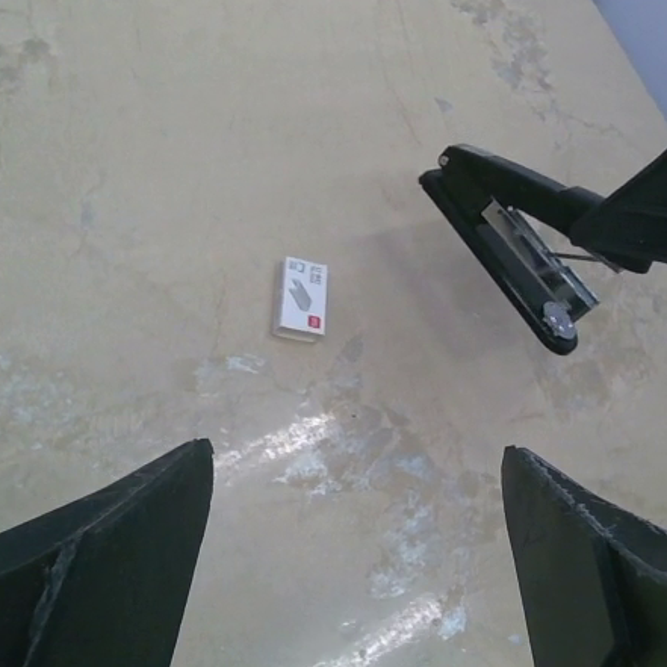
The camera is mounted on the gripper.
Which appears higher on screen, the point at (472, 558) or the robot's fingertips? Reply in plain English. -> The robot's fingertips are higher in the photo.
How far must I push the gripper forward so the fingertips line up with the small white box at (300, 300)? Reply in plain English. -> It's 20.9 centimeters.
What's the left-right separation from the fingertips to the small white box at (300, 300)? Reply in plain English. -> Estimate: 4.9 centimeters to the left.
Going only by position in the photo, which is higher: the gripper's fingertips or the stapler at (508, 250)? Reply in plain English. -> The stapler at (508, 250) is higher in the photo.
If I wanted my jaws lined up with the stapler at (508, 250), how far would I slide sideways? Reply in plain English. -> Should be 8.7 centimeters to the right.
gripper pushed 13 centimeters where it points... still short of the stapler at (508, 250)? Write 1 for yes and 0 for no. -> 1
